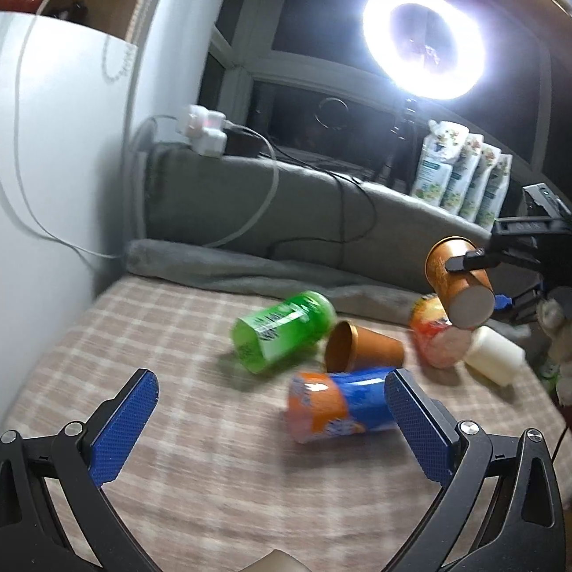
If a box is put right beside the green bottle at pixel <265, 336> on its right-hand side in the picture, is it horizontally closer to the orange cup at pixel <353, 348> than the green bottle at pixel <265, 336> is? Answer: yes
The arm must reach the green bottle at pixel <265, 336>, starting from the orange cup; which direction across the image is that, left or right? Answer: left
